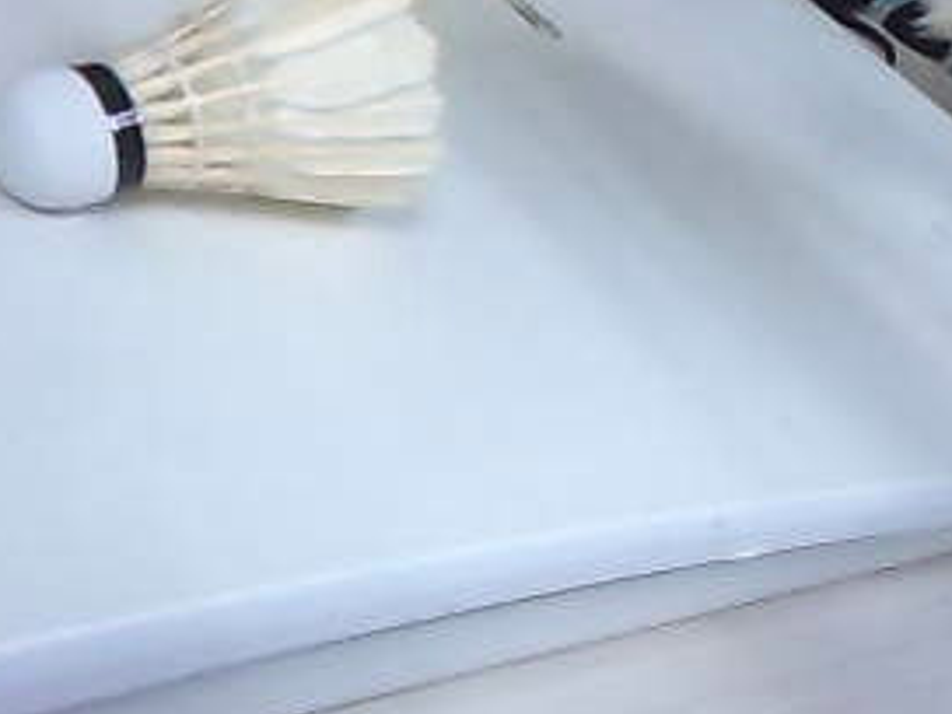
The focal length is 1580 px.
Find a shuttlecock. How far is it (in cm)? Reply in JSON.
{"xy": [295, 92], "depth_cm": 32.4}
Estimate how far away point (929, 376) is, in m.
0.440
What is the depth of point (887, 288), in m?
0.475
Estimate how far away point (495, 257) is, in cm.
38.4
